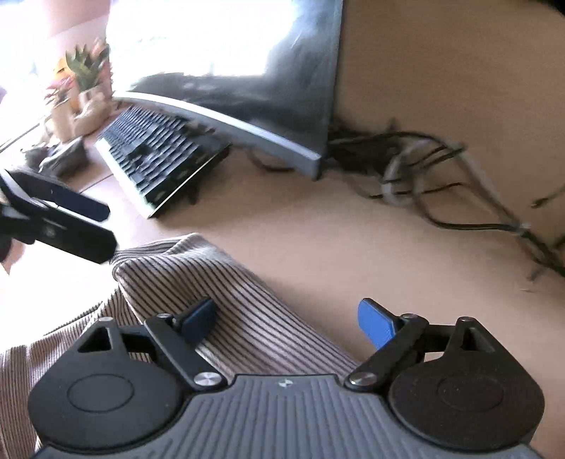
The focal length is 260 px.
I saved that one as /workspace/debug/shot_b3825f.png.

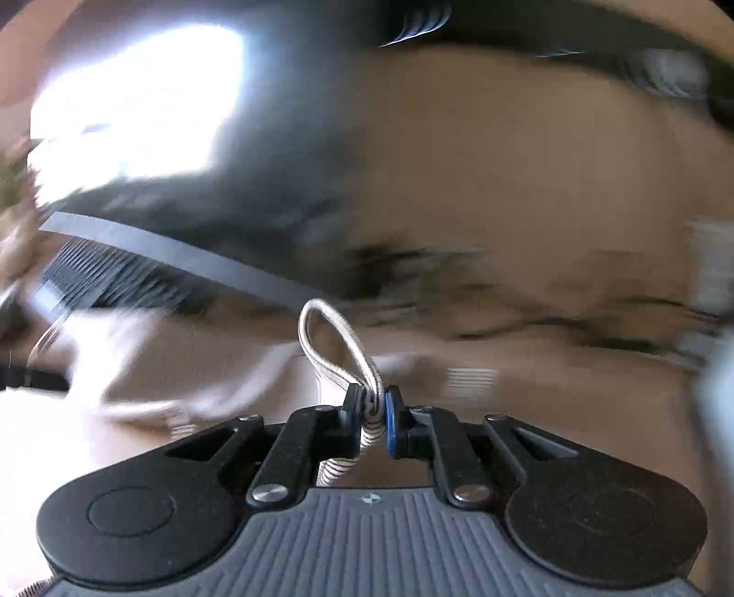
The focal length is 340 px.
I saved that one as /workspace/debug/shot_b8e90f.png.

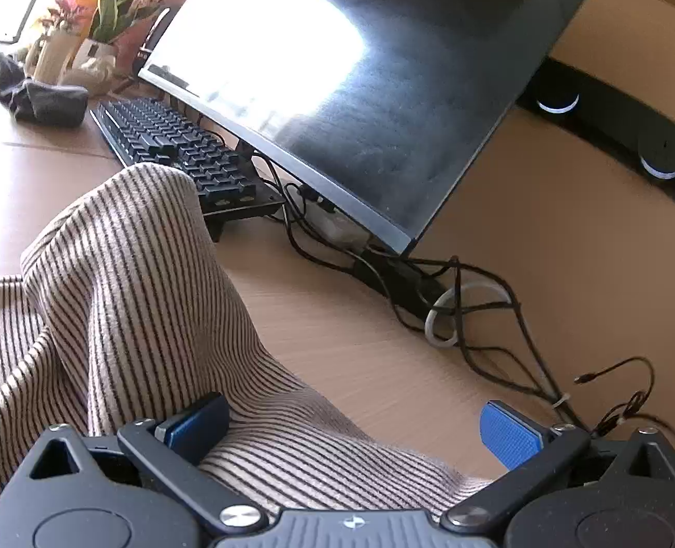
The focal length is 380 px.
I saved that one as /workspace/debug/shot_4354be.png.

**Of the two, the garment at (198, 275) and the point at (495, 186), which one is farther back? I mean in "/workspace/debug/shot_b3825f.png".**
the point at (495, 186)

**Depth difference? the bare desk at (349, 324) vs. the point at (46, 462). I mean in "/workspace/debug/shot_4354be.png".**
29.0 cm

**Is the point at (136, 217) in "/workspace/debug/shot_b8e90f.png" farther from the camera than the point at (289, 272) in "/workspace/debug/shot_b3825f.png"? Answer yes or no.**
yes

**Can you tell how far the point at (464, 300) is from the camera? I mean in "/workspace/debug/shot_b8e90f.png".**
40.2 cm

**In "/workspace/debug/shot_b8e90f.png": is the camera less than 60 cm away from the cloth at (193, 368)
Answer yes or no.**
yes

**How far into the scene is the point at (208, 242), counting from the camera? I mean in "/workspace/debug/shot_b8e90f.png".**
27.8 cm

